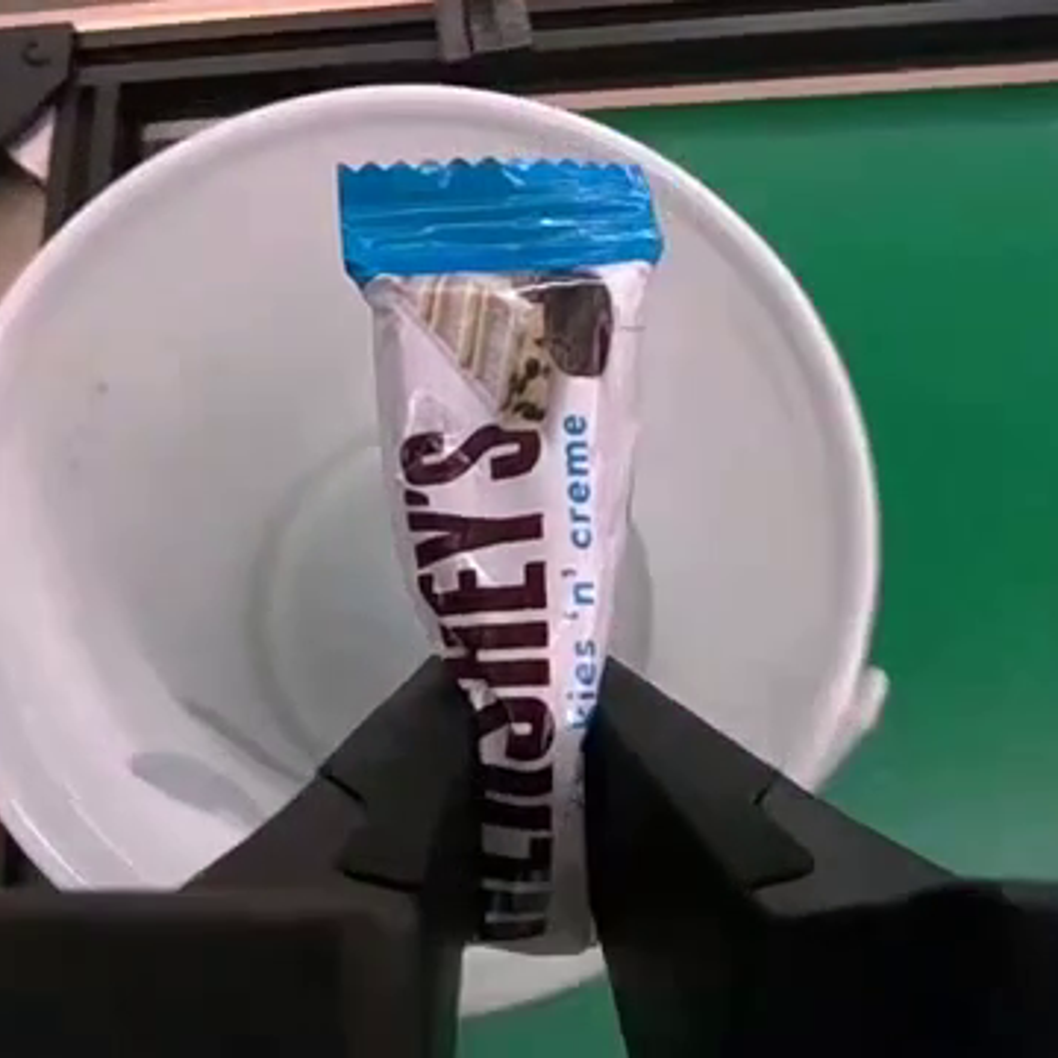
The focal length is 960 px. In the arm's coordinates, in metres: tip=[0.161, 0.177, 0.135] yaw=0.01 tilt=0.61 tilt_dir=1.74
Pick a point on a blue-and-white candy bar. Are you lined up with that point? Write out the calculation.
Blue-and-white candy bar: at (498, 468)
Spot straight below the gripper: (532, 702)
Error right in the picture: about -0.001 m
Error up in the picture: about 0.016 m
Picture right, in the arm's axes = (cos(yaw), sin(yaw)) = (cos(0.01), sin(0.01)) = (1.000, 0.010)
Picture up, in the arm's axes = (-sin(yaw), cos(yaw)) = (-0.010, 1.000)
Move = error right * picture right + error up * picture up = -0.001 * (1.000, 0.010) + 0.016 * (-0.010, 1.000) = (-0.001, 0.016) m
Target = tip + move = (0.161, 0.177) + (-0.001, 0.016) = (0.160, 0.193) m
Length of the move = sqrt((-0.001)^2 + 0.016^2) = 0.016 m
Lined up (within 0.02 m)? 0.016 < 0.02, so yes
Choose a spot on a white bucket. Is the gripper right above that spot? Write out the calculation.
White bucket: at (86, 530)
Spot straight below the gripper: (532, 702)
Error right in the picture: about -0.082 m
Error up in the picture: about 0.036 m
Picture right, in the arm's axes = (cos(yaw), sin(yaw)) = (cos(0.01), sin(0.01)) = (1.000, 0.010)
Picture up, in the arm's axes = (-sin(yaw), cos(yaw)) = (-0.010, 1.000)
Move = error right * picture right + error up * picture up = -0.082 * (1.000, 0.010) + 0.036 * (-0.010, 1.000) = (-0.082, 0.035) m
Target = tip + move = (0.161, 0.177) + (-0.082, 0.035) = (0.079, 0.212) m
Length of the move = sqrt((-0.082)^2 + 0.035^2) = 0.089 m
Lined up (within 0.02 m)? 0.089 >= 0.02, so no
